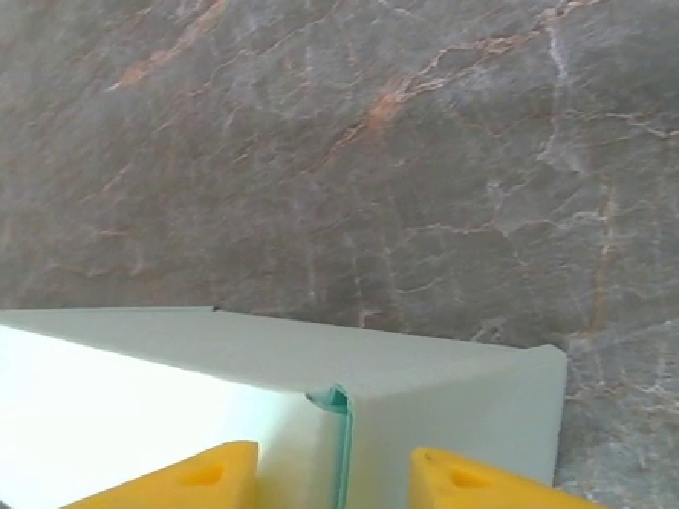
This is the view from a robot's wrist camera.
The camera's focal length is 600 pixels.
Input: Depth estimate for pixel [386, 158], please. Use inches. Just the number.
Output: 8.3
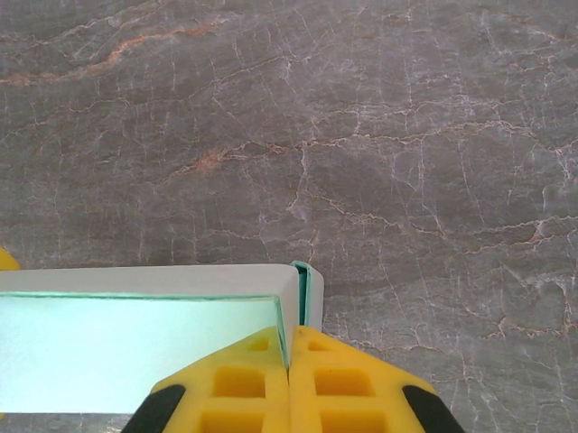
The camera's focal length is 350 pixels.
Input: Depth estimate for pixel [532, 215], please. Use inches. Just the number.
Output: 7.7
